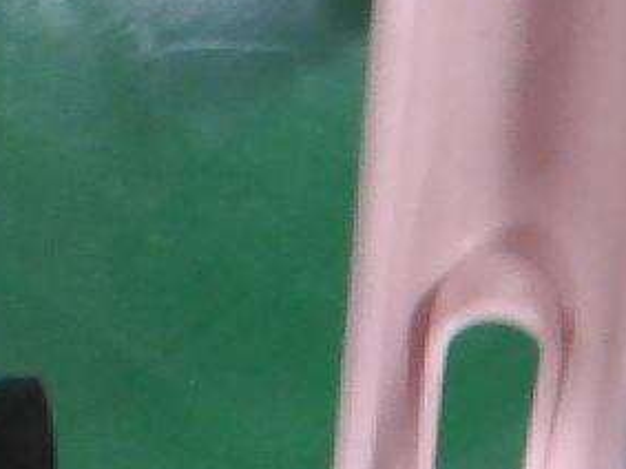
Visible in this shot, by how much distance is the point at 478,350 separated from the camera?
22.0cm

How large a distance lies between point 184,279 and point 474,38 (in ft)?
0.41

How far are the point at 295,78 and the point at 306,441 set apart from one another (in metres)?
0.09

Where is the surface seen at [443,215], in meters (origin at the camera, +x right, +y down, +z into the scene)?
(0.013, -0.002, 0.113)

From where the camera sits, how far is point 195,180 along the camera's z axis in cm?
20.9

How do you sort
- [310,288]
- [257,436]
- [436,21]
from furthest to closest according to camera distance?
[257,436] → [310,288] → [436,21]

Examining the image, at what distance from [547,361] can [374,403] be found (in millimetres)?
19

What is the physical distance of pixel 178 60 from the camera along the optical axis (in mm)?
196

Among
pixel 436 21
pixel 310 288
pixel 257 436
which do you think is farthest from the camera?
pixel 257 436

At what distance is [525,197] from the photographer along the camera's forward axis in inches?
4.43

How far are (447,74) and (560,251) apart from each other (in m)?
0.02

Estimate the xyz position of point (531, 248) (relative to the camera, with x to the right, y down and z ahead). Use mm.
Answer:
(23, 2, 113)

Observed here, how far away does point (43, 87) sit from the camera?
0.20 m

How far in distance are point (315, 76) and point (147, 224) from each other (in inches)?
1.88

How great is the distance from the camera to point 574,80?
0.11 meters

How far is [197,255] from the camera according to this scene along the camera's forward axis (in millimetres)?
219

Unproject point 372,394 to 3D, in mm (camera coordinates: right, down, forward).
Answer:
(6, 16, 113)

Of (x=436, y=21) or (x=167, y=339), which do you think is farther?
(x=167, y=339)

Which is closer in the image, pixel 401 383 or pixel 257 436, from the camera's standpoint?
pixel 401 383

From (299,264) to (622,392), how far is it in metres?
0.11

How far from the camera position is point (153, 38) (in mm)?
194

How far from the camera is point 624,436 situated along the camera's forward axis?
0.361 ft

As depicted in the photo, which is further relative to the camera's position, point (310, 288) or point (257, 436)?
point (257, 436)
